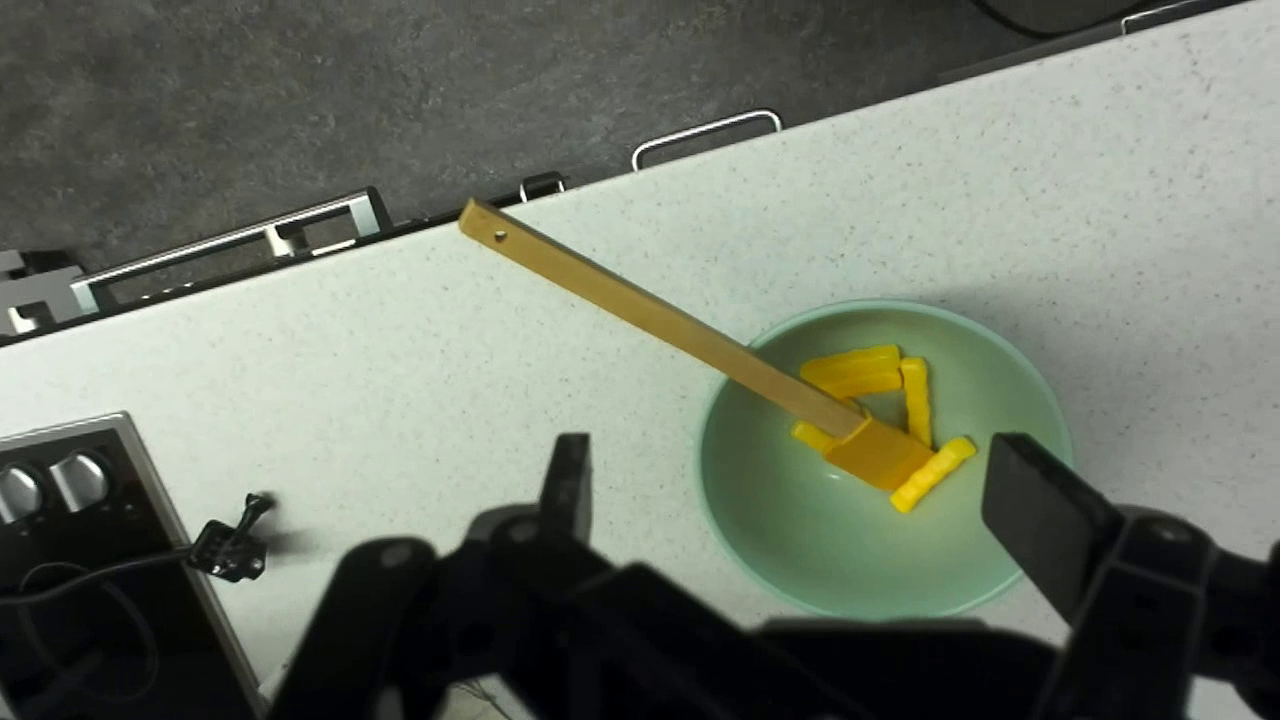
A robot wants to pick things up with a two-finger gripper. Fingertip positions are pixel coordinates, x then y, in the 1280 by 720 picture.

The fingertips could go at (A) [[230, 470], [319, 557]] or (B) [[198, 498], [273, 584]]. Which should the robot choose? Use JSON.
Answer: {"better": "B", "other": "slips"}

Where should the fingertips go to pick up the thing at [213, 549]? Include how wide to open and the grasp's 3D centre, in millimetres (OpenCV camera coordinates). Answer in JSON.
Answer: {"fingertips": [[202, 495], [286, 582]], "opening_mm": 89, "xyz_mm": [-299, 135, 552]}

